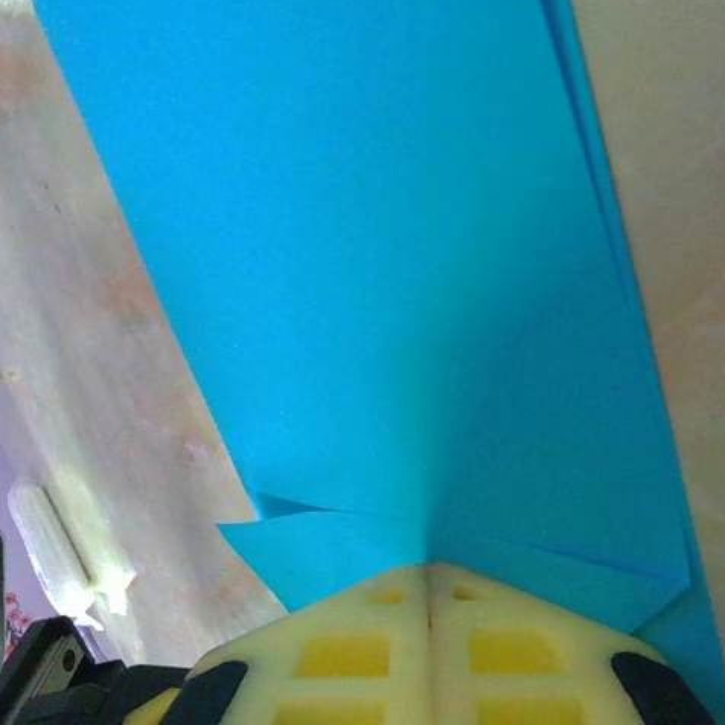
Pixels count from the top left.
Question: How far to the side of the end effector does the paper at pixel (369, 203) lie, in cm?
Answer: 0.8 cm left

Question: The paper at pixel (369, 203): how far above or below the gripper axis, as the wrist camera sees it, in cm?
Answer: 5.9 cm up

